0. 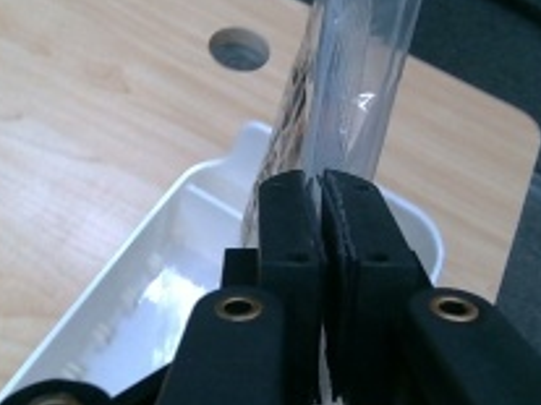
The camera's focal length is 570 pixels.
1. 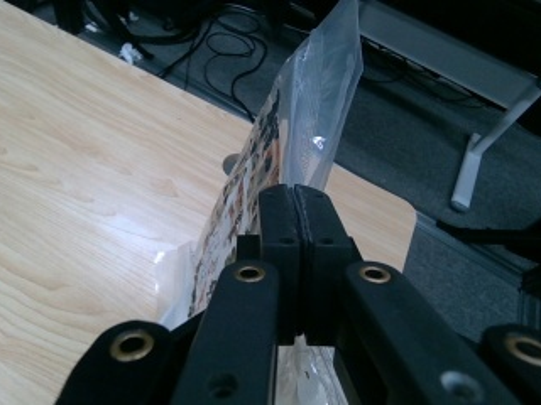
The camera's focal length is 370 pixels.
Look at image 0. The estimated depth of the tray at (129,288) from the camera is 317 millimeters.
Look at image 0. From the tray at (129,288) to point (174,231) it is 42 millimeters.
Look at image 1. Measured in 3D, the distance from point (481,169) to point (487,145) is 109 millimeters.
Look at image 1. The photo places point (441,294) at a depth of 1175 millimeters.
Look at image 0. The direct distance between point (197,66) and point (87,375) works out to 242 millimeters.
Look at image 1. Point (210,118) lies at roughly 545 millimeters from the camera.
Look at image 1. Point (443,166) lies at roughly 1522 millimeters from the camera.
